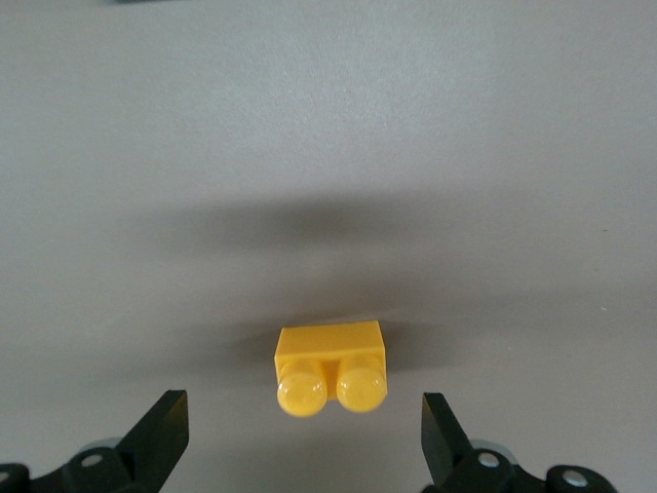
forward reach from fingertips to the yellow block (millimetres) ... 58
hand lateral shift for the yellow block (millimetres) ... right 6
